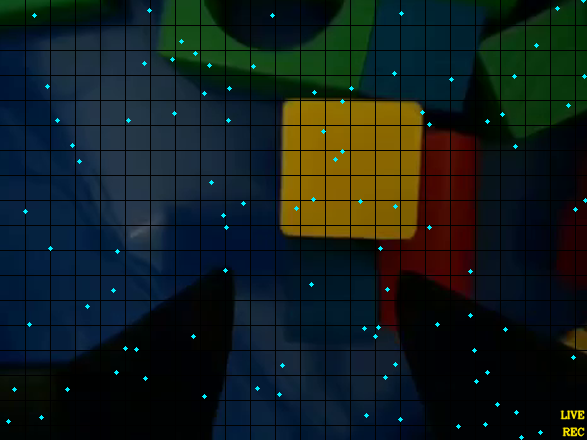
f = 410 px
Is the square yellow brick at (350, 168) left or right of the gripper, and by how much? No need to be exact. right 6mm
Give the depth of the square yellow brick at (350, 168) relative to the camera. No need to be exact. 92mm
